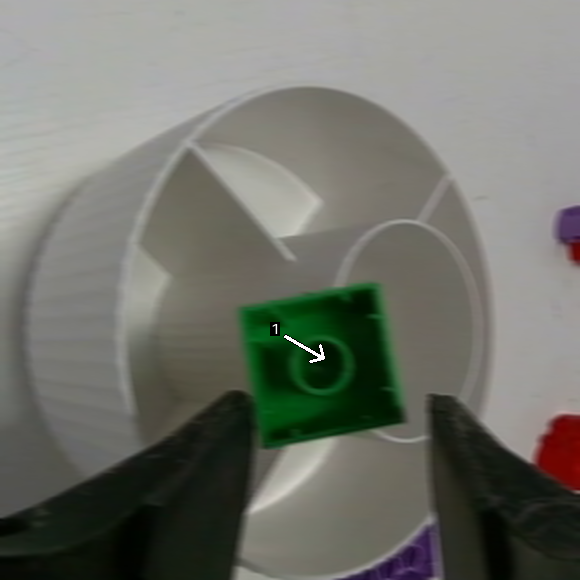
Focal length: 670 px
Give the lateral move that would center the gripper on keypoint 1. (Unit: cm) Left 0.3 cm.
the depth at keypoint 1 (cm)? 14.0 cm.
